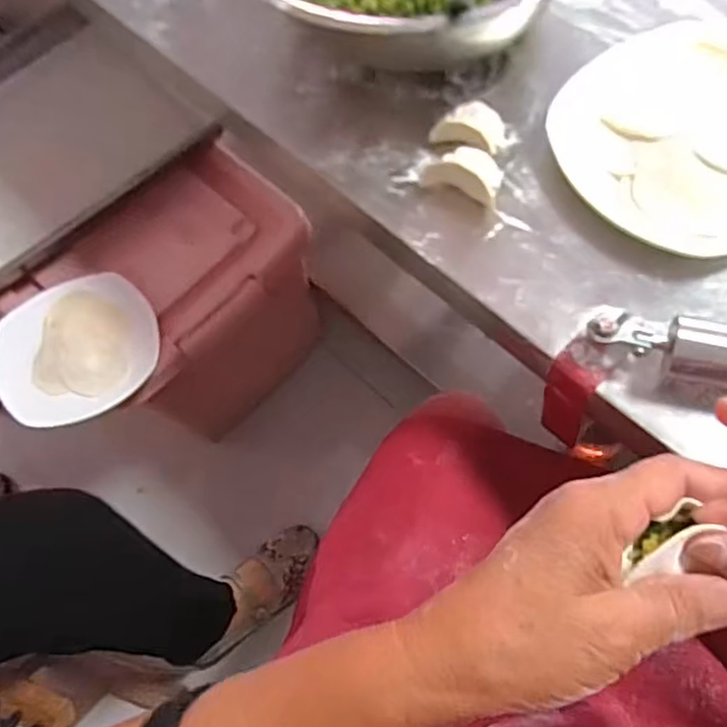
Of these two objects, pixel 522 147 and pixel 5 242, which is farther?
pixel 5 242

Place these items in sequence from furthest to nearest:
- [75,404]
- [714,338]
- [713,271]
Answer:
[75,404] → [713,271] → [714,338]

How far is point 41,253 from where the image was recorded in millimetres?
871

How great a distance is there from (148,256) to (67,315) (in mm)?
120

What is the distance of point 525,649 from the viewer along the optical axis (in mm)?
205

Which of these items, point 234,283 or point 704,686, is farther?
point 234,283

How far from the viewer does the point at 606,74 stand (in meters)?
0.463

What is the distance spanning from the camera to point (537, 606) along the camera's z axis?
0.207m

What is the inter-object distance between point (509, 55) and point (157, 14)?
28.1cm

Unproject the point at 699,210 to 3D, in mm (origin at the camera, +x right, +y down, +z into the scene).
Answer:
(219, -99, 412)

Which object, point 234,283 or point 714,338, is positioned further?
point 234,283

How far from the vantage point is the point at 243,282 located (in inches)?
33.03

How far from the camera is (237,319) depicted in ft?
2.789

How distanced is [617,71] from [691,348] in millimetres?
223

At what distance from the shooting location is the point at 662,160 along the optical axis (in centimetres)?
42.6

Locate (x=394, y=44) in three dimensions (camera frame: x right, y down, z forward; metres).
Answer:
(0.027, -0.234, 0.511)

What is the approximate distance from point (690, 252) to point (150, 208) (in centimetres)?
67.5

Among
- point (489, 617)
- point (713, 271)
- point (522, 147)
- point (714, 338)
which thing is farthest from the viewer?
point (522, 147)

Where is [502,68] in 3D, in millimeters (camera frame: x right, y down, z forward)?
(108, -222, 509)

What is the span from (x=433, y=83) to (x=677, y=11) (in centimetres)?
20.3

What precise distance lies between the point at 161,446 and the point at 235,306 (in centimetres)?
40.4

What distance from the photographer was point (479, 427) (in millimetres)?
506

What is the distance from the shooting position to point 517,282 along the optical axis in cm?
43.1
